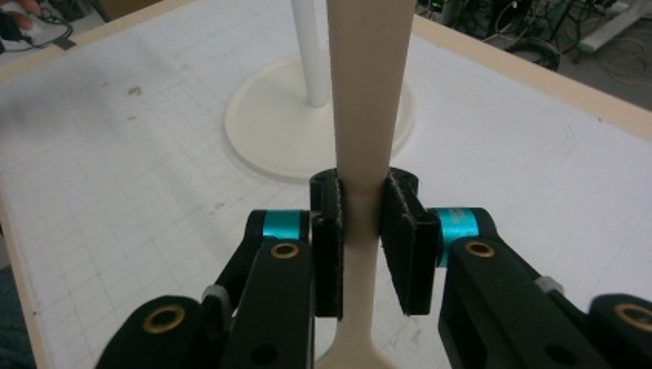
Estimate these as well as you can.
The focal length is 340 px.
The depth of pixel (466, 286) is six centimetres.
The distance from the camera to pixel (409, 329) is twenty-three centimetres.
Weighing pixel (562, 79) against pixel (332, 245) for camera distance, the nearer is pixel (332, 245).
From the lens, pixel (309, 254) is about seven centimetres away.
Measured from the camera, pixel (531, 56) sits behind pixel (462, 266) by one hundred thirty-four centimetres.
